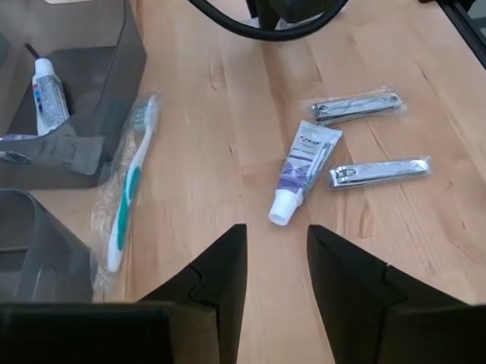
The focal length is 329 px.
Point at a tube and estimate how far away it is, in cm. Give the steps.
Location: (45, 92)
Opposite edges: (33, 97), (63, 93)
Apparent size = √((63 - 33)² + (97 - 93)²) = 30 px
Physical size ≈ 2.8 cm
Depth = focal length × physical size / apparent size = 329 × 2.8 / 30 = 30.7 cm
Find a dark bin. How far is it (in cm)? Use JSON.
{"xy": [116, 112], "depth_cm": 27.7}
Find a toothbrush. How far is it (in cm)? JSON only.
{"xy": [130, 182], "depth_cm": 27.1}
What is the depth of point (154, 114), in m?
0.303
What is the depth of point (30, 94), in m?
0.336
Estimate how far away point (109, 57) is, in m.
0.353
